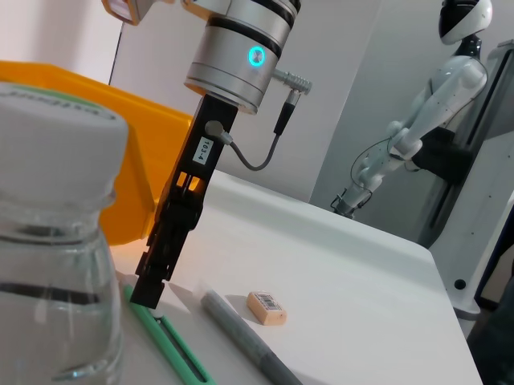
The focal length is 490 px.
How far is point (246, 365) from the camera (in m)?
0.344
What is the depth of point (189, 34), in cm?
82.5
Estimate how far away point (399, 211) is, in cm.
224.8
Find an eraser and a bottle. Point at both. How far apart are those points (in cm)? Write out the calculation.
Eraser: at (261, 302), depth ≈ 40.9 cm
Bottle: at (63, 143), depth ≈ 9.7 cm
Difference in the image plane ≈ 11.0 cm
Depth difference = 40.9 − 9.7 = 31.2 cm
Distance = √(difference in the image plane² + depth difference²) = √(11.0² + 31.2²) = 33.1 cm
